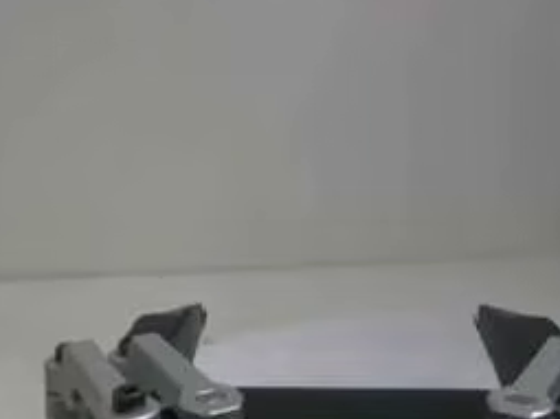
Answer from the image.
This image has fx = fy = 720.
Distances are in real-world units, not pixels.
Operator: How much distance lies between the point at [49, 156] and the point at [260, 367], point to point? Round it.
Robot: 32 cm.
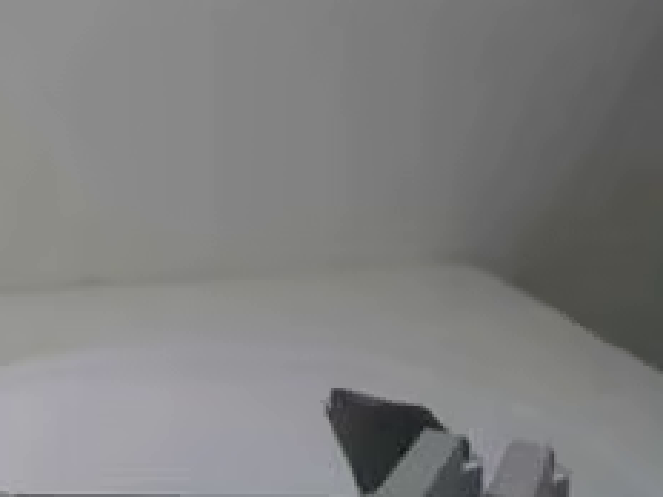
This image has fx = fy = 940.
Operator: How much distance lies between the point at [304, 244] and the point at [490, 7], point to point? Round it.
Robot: 21 cm.
